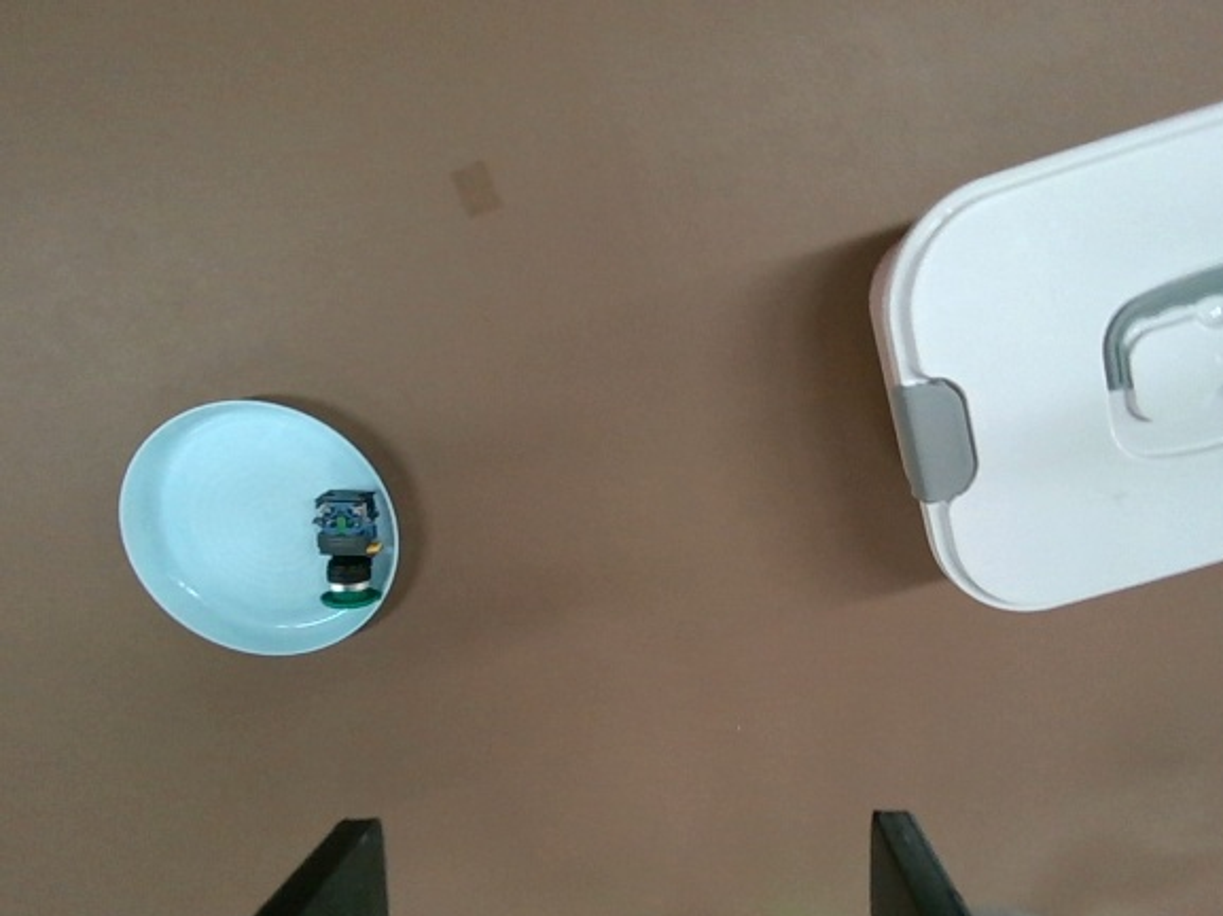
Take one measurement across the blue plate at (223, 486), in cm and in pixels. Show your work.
True span ≈ 18.4 cm
Edge pixels: (258, 401), (258, 654)
Span in the image = 654 - 401 = 253 px
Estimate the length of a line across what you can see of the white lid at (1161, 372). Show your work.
True span ≈ 23.6 cm
Edge pixels: (1096, 144), (1216, 561)
Span in the image = sqrt((1216 - 1096)^2 + (561 - 144)^2) = 434 px
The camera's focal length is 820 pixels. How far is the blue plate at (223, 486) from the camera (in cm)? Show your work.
Distance = focal length * true span / span in the image = 820 * 18.4 / 253 = 59.6 cm
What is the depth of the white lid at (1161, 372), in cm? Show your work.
Distance = focal length * true span / span in the image = 820 * 23.6 / 434 = 44.6 cm
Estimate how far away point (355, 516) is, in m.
0.555
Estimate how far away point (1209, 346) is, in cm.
42.2
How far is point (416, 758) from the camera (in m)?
0.644
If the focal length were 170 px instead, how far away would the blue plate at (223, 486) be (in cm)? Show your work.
Distance = focal length * true span / span in the image = 170 * 18.4 / 253 = 12.4 cm
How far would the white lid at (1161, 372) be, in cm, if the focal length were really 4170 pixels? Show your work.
Distance = focal length * true span / span in the image = 4170 * 23.6 / 434 = 226.8 cm
